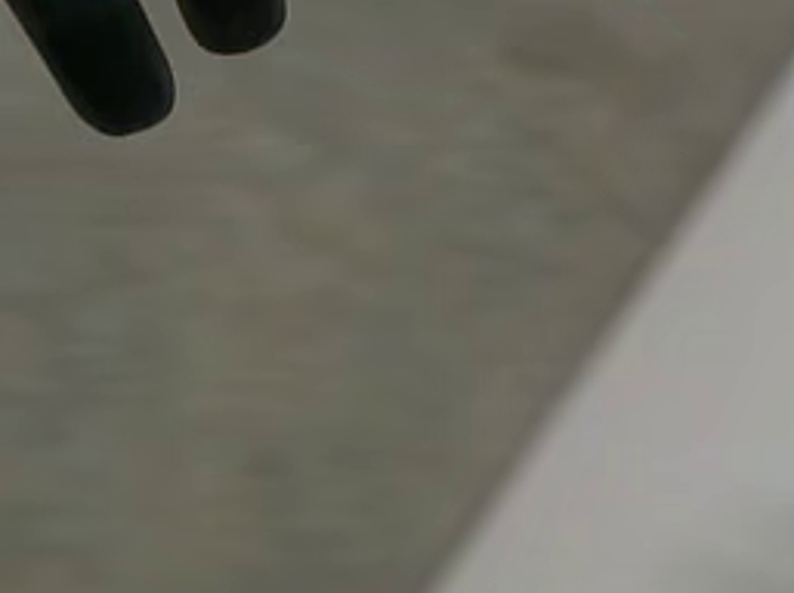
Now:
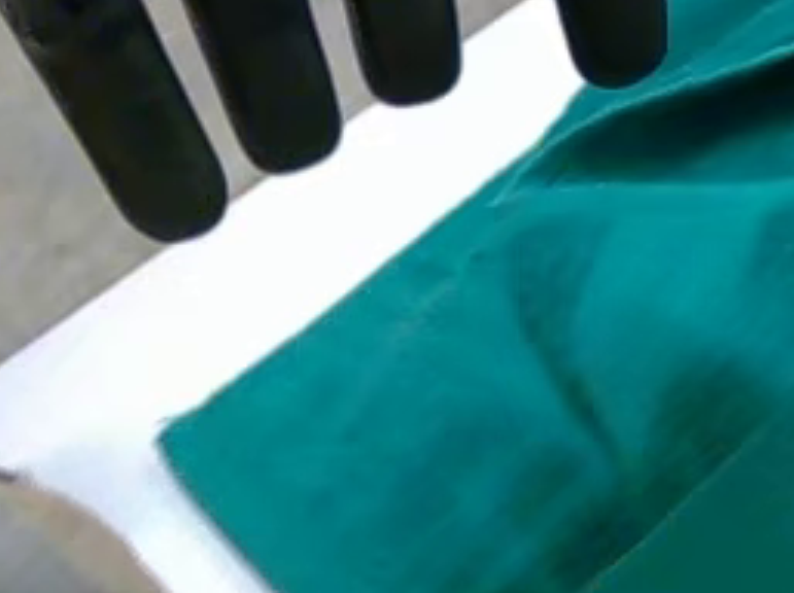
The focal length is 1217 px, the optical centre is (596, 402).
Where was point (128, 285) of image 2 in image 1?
out of view
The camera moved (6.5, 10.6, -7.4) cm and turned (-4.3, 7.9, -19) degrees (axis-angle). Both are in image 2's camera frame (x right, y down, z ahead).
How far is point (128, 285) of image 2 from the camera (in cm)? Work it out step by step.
In image 1: out of view, so can't triangulate
Depth ≈ 62.0 cm
